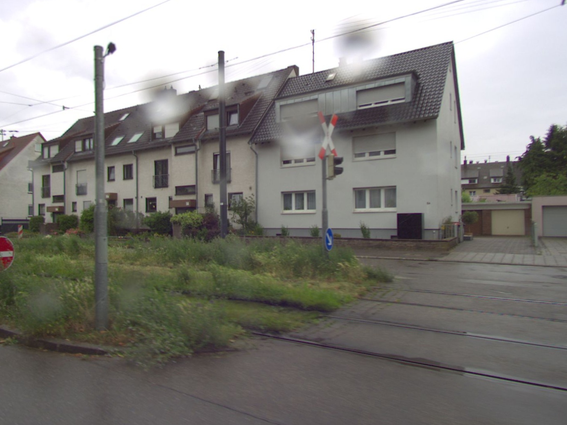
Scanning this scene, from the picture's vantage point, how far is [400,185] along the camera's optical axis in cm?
2163

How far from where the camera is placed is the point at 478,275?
35.1ft

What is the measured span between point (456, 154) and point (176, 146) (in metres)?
18.7

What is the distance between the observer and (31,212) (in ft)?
150

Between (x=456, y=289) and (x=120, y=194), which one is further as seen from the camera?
(x=120, y=194)

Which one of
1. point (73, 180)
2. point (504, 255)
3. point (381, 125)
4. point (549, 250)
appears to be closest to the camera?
point (504, 255)

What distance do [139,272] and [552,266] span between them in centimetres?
1245

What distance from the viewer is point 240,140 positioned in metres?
26.4

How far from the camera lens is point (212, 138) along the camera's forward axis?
2733 centimetres

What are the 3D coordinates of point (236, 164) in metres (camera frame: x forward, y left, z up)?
(26.64, 3.16, 3.10)

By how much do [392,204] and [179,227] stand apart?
12.6m

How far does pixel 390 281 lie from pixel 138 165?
1027 inches

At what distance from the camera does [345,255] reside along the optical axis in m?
10.7

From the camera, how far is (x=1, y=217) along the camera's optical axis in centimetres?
4257

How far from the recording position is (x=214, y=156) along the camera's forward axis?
90.4ft

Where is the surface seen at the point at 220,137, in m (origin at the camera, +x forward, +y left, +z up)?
(26.91, 4.20, 4.90)

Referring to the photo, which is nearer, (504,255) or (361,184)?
(504,255)

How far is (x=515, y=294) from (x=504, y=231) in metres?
29.5

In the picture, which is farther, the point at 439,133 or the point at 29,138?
the point at 29,138

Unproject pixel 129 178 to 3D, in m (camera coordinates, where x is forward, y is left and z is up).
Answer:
(36.23, 14.20, 3.04)

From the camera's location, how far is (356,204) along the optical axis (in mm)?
23242

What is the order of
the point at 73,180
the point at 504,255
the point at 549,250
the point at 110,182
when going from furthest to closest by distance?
the point at 73,180
the point at 110,182
the point at 549,250
the point at 504,255

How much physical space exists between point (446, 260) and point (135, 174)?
955 inches
